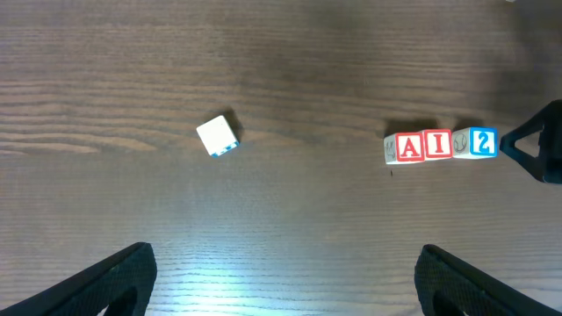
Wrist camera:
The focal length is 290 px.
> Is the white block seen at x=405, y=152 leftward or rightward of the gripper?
Right for the white block seen at x=405, y=152.
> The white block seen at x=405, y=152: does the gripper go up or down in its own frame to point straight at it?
It's down in the gripper's frame.
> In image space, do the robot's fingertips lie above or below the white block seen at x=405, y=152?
In the photo, the robot's fingertips are below the white block seen at x=405, y=152.
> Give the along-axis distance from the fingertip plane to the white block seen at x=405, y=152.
19.1 cm from the fingertips.
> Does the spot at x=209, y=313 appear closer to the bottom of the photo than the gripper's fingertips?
Yes.
